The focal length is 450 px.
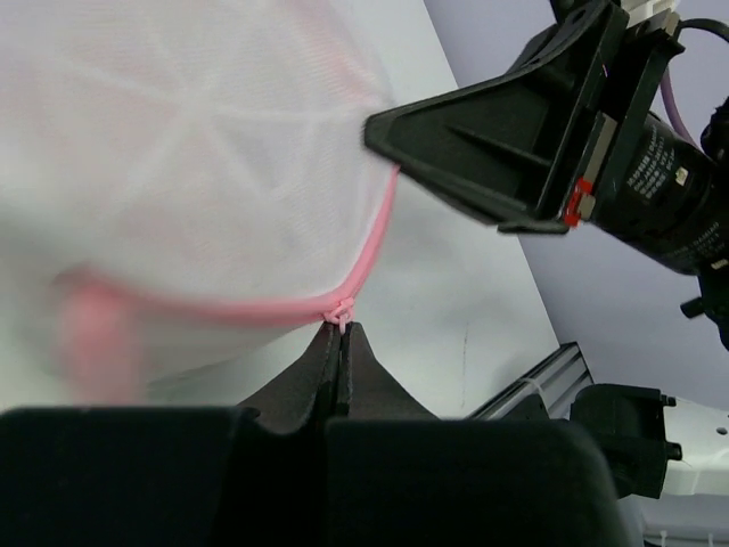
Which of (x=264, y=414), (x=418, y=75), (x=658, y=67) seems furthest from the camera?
(x=418, y=75)

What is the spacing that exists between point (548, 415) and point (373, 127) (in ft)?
1.61

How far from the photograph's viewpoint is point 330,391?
0.289ft

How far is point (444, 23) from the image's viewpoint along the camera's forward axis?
0.76 metres

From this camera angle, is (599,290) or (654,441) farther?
(599,290)

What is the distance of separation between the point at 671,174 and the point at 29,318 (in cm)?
30.1

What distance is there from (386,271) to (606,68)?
0.27 meters

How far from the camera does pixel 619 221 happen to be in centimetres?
22.2

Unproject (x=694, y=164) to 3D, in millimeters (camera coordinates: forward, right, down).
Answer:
(208, 156, -53)

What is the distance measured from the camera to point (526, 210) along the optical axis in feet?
0.62

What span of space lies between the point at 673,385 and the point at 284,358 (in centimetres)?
57.5

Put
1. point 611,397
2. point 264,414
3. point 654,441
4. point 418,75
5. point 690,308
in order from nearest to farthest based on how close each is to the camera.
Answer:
point 264,414 < point 690,308 < point 654,441 < point 611,397 < point 418,75

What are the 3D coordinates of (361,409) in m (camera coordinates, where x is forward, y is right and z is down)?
(0.077, 0.000, 0.023)

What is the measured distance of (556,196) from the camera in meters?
0.19

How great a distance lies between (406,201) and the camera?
0.49m

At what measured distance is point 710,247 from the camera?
22.6cm

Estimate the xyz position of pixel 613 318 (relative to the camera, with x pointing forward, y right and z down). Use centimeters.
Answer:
(64.9, 36.7, 6.2)

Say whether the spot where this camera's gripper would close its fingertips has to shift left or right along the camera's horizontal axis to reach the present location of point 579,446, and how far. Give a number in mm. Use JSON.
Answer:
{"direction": "right", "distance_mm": 22}

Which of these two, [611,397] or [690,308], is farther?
[611,397]

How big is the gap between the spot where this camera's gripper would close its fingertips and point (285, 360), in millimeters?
181

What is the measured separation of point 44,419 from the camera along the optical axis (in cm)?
3.3

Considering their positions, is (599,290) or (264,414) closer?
(264,414)

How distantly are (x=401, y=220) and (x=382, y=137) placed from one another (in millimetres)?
291

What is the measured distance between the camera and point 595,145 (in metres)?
0.18

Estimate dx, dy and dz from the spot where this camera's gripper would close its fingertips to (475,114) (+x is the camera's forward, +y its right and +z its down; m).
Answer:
(0.042, 0.054, -0.087)

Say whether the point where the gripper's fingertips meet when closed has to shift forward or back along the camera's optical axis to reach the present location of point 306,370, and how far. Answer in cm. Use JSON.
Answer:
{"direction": "back", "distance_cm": 5.1}

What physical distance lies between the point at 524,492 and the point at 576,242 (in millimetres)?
713
